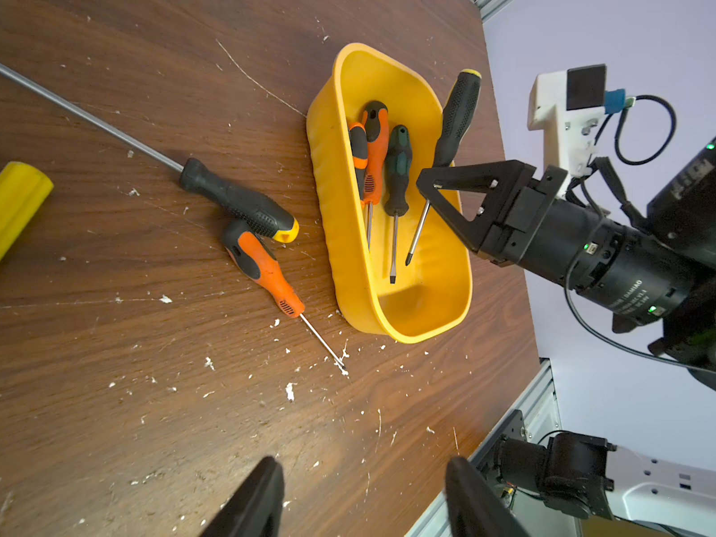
Euclidean the point at [213, 196]–the point at [253, 346] (mm): 109
distance from camera to the point at [285, 249] (mm): 267
front-most of the point at [189, 47], the point at [518, 18]: point at [189, 47]
farthest of the point at [253, 346] and the point at [560, 390]: point at [560, 390]
camera-to-point at [213, 196] distance (mm): 220
viewer distance to the point at [574, 258] (mm): 211
dist the point at [285, 249] to the point at [189, 47] (mm): 157
